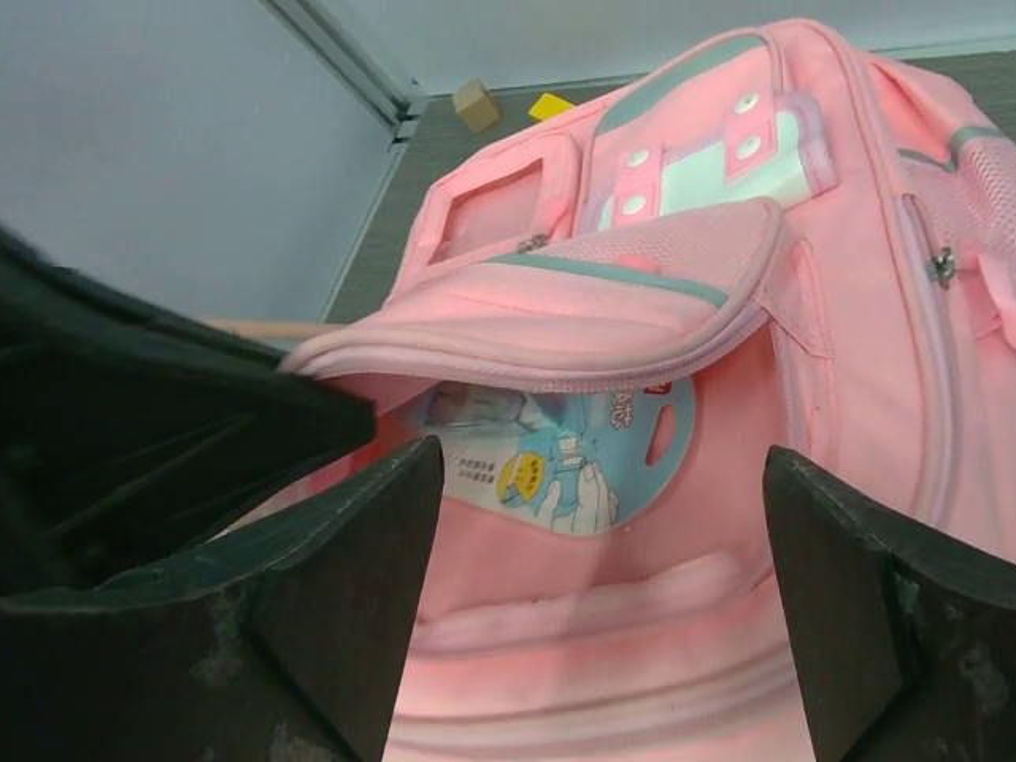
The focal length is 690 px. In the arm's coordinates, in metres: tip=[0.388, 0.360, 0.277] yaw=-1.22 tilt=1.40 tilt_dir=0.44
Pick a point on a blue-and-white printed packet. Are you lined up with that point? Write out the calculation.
Blue-and-white printed packet: at (562, 451)
Spot straight below the gripper: (709, 545)
Gap right in the image ≈ -0.054 m
Gap up in the image ≈ 0.040 m
Image right, in the arm's axes = (cos(yaw), sin(yaw)) = (cos(-1.22), sin(-1.22)) = (0.344, -0.939)
Image up, in the arm's axes = (-sin(yaw), cos(yaw)) = (0.939, 0.344)
Move = gap right × image right + gap up × image up = -0.054 × (0.344, -0.939) + 0.040 × (0.939, 0.344) = (0.019, 0.064) m
Goal = tip + move = (0.388, 0.360) + (0.019, 0.064) = (0.407, 0.424) m
Distance to move = √(0.019² + 0.064²) = 0.067 m
Lined up (within 0.02 m)? 0.067 ≥ 0.02, so no
